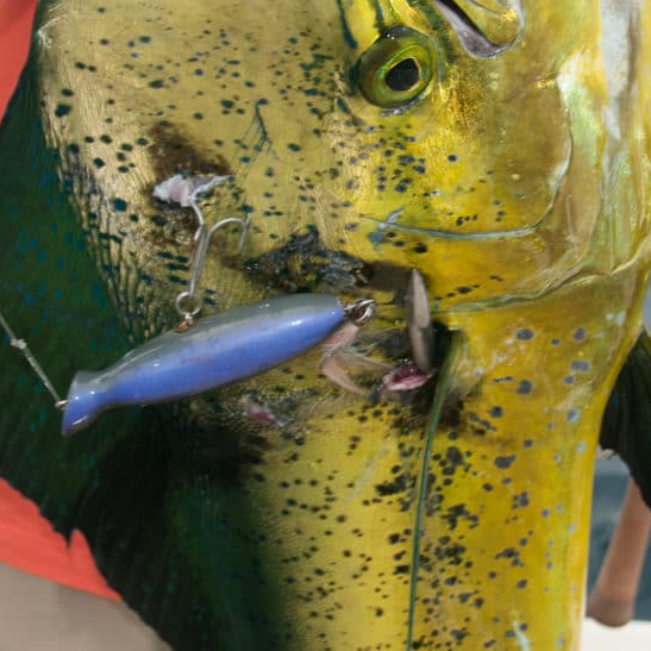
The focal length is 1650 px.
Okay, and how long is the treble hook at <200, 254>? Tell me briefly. Roughly 5.6 cm at its longest.
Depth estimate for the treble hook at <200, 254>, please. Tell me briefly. It's roughly 59.0 cm from the lens.
